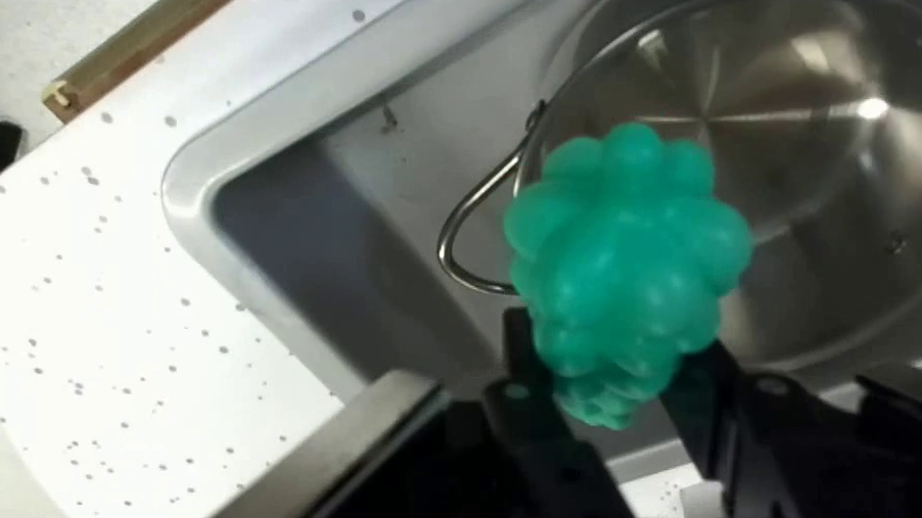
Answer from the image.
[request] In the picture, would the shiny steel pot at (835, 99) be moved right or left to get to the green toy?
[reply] left
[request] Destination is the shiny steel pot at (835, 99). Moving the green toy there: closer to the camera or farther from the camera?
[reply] farther
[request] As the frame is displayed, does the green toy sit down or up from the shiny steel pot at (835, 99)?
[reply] down
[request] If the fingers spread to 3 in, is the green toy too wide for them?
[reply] no
